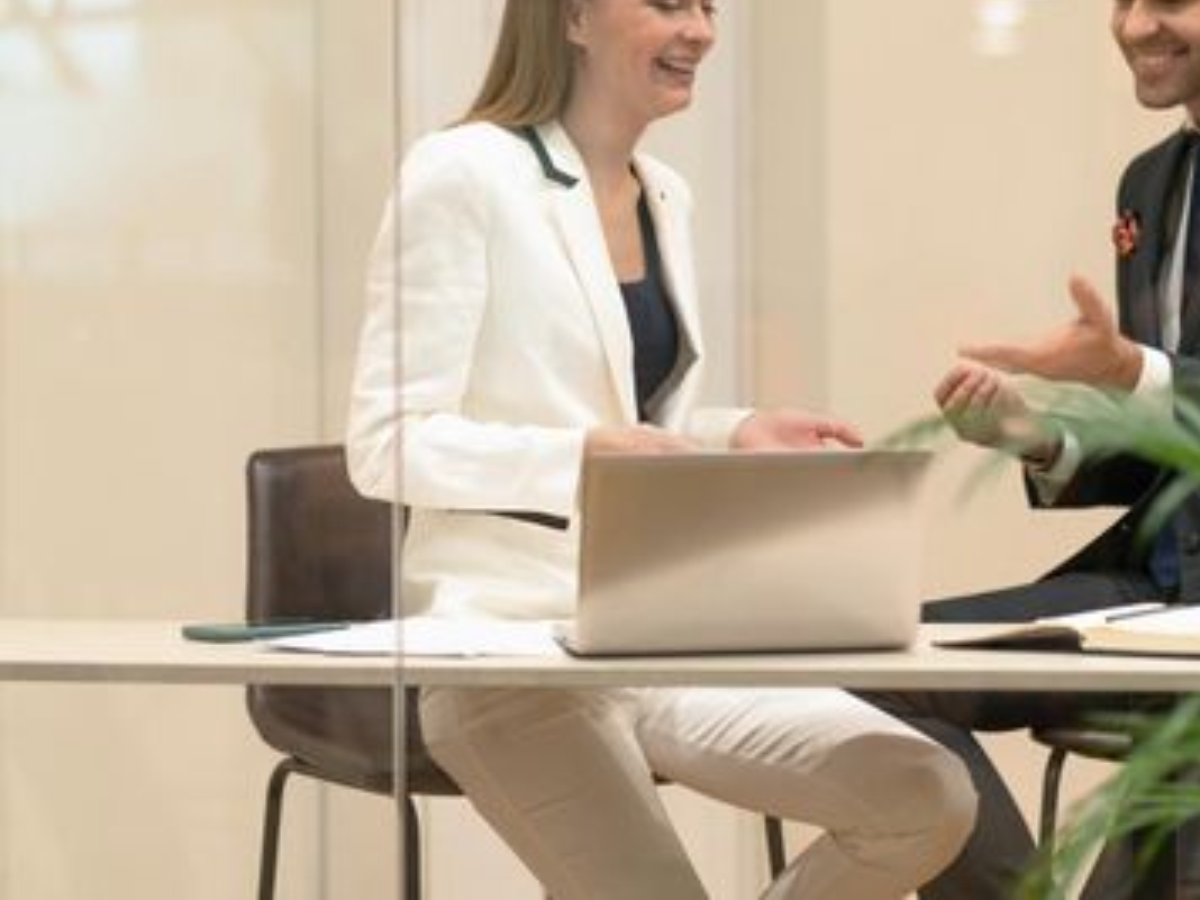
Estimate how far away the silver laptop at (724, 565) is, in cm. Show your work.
Edge pixels: (578, 554), (920, 547)
Physical size ~ 30.8 cm
Size in pixels = sqrt((920 - 578)**2 + (554 - 547)**2) = 342 px
Focal length ~ 5550 px
Distance = focal length * physical size / size in pixels = 5550 * 30.8 / 342 = 499.8 cm
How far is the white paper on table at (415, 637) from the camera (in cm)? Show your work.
Edge pixels: (267, 644), (560, 644)
Physical size ~ 27.5 cm
Size in pixels = 560 - 267 = 293 px
Distance = focal length * physical size / size in pixels = 5550 * 27.5 / 293 = 520.9 cm
